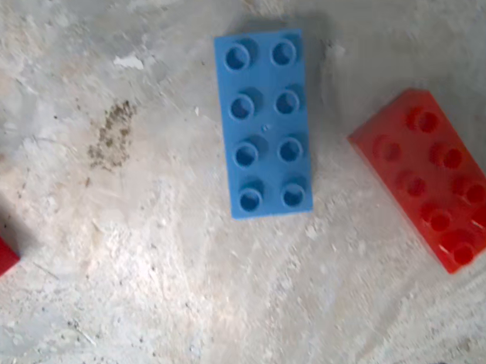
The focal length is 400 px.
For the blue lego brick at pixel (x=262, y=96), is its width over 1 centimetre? Yep.
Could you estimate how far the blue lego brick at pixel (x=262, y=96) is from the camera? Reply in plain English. The blue lego brick at pixel (x=262, y=96) has a depth from the camera of 14.3 centimetres.
